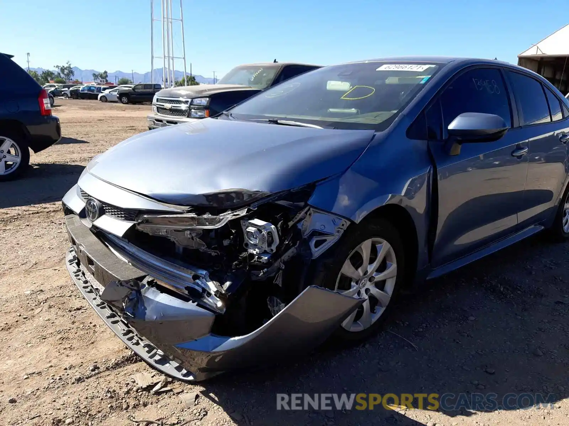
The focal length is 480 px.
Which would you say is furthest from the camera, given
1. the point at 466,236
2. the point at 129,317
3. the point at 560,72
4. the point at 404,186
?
the point at 560,72

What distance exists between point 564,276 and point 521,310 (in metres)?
0.97

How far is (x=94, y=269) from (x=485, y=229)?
267 cm

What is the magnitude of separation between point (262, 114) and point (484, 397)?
7.74 ft

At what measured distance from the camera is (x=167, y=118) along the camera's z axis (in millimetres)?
8695

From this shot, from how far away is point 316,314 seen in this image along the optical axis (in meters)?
2.19

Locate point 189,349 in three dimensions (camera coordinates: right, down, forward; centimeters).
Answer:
(-42, 61, 212)

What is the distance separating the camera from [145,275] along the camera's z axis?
2.32 metres

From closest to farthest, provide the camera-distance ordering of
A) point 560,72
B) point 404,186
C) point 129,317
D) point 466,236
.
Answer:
point 129,317
point 404,186
point 466,236
point 560,72

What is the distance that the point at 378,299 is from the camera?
112 inches

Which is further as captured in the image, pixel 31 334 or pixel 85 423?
pixel 31 334

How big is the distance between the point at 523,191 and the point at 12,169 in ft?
22.2

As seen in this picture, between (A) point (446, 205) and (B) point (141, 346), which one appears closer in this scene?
(B) point (141, 346)

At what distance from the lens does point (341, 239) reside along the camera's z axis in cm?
236

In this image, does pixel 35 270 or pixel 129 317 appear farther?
pixel 35 270

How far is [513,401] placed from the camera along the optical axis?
2488 millimetres

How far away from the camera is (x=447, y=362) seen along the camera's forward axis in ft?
9.16

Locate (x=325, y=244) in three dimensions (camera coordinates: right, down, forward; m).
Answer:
(0.20, 0.15, 2.30)

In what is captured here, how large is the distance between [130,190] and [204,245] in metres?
0.56

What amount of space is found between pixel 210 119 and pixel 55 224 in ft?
7.76

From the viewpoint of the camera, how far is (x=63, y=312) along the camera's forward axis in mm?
3203

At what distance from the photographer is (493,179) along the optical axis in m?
3.41

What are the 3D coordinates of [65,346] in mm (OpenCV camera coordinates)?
(-1288, 789, 2818)
